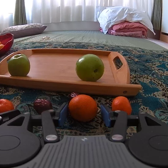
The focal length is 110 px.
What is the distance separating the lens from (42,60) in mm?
357

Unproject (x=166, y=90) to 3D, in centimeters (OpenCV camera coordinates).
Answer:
(20.1, 1.9, 22.5)

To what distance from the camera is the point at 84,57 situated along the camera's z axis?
22.3 centimetres

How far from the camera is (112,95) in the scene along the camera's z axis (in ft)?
0.687

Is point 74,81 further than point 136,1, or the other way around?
point 136,1

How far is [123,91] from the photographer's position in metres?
0.203

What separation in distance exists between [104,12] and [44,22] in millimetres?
952

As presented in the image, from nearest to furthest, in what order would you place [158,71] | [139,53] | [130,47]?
[158,71] < [139,53] < [130,47]

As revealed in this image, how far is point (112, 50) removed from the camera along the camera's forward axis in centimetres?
52.0

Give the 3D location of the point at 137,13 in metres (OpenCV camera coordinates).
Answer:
(0.694, -0.898, 1.129)

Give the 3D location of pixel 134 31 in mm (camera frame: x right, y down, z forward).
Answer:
(623, -636, 1187)

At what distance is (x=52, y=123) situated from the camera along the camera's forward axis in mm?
76

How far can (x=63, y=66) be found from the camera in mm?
312

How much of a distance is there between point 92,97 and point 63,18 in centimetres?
170.3

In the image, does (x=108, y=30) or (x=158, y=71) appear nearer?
(x=158, y=71)

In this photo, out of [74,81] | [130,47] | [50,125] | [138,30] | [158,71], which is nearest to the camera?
[50,125]

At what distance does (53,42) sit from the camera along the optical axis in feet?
2.196

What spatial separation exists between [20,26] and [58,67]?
1340 mm

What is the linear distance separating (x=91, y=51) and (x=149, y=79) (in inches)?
9.39

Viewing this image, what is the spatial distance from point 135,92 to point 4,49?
0.584 meters

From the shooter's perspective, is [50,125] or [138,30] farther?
[138,30]

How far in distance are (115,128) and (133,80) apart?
0.742ft

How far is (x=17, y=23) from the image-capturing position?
136.9cm
